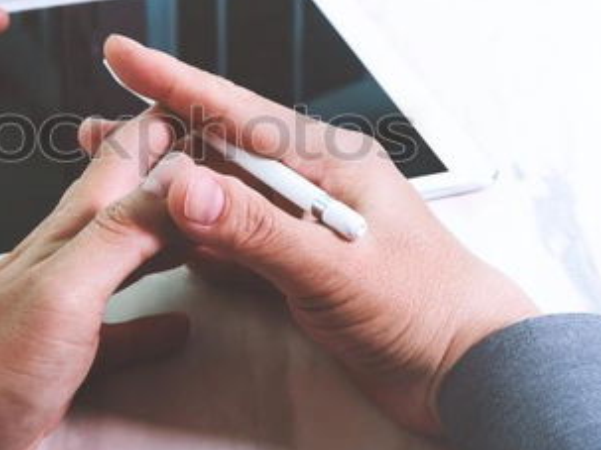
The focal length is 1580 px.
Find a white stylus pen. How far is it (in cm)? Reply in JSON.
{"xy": [280, 181], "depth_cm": 60.9}
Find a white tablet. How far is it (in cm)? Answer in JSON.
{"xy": [36, 106], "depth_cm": 71.5}
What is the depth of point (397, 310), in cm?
58.7
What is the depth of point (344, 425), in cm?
57.9
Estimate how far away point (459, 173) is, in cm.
66.2
